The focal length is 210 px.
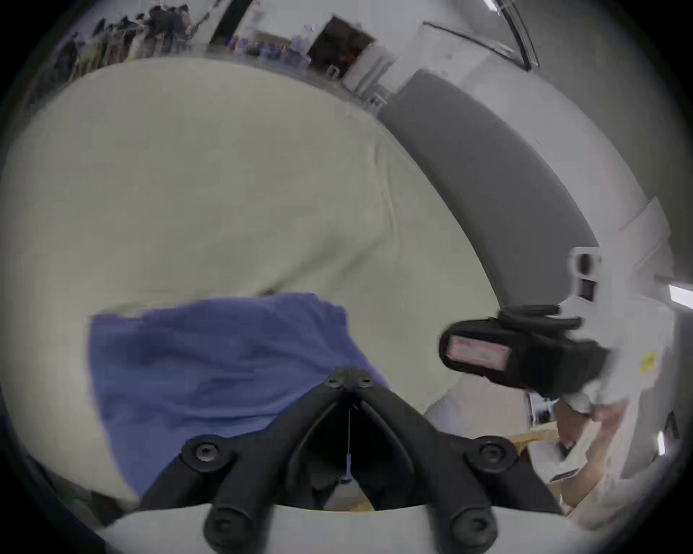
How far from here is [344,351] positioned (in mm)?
258

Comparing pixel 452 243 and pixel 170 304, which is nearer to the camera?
pixel 170 304

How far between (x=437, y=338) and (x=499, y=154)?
0.847 m

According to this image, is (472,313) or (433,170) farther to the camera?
(433,170)

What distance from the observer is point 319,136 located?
543mm

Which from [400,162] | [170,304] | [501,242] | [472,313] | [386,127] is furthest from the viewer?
[386,127]

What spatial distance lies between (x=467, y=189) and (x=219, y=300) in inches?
39.03

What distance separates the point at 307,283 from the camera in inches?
10.97

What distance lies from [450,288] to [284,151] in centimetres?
54.3

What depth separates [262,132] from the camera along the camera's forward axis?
393 mm

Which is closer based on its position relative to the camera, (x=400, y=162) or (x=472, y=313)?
(x=472, y=313)

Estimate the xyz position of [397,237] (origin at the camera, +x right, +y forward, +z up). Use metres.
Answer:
(0.120, 0.476, 0.096)

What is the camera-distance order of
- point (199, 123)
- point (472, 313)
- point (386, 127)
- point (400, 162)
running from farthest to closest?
point (386, 127)
point (400, 162)
point (472, 313)
point (199, 123)

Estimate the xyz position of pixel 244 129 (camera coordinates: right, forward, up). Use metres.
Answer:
(-0.242, 0.364, 0.350)

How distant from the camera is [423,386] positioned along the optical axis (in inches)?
12.08

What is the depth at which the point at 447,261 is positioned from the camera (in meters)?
0.585

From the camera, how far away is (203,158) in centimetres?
26.6

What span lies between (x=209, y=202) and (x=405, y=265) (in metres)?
0.392

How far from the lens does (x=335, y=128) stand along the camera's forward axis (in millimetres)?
651

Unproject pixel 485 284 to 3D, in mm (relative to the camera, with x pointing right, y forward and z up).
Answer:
(557, 710, -25)

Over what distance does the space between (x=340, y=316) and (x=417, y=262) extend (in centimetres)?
27.7

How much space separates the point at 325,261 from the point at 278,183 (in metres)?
0.176

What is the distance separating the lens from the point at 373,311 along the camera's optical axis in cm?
32.2
